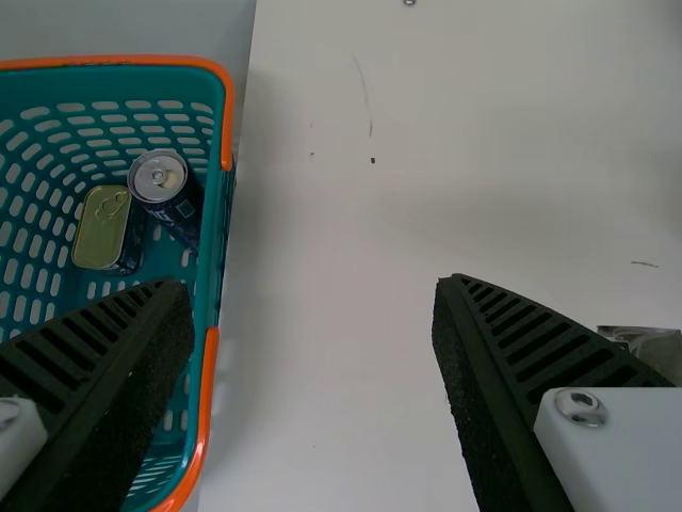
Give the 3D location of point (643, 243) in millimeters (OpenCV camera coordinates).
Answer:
(269, -5, 367)

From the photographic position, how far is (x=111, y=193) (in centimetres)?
48.1

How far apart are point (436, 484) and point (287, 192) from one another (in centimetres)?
26.7

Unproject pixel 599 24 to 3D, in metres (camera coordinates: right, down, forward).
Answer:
(0.283, -0.246, 0.450)

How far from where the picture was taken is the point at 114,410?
7.6 centimetres

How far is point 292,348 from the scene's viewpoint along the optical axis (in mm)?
336

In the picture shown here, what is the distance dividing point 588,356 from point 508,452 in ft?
0.091

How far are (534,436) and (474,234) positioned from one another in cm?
31.6

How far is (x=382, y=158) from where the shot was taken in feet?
1.290

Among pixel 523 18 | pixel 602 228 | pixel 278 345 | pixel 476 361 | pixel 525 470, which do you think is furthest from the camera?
pixel 523 18

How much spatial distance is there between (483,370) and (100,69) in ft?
1.420

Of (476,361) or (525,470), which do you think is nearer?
(525,470)

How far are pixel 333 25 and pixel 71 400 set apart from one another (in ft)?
1.516

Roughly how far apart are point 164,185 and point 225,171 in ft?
0.253

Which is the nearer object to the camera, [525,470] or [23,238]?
[525,470]

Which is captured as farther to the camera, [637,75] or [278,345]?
[637,75]

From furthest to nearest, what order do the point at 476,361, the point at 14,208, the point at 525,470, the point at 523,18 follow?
the point at 523,18
the point at 14,208
the point at 476,361
the point at 525,470

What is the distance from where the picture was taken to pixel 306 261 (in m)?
0.359

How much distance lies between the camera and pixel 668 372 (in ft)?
1.088

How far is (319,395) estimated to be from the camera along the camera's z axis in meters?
0.324

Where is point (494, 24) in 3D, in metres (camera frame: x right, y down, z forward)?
(0.168, -0.245, 0.448)

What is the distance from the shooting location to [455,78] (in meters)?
0.424

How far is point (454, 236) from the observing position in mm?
368
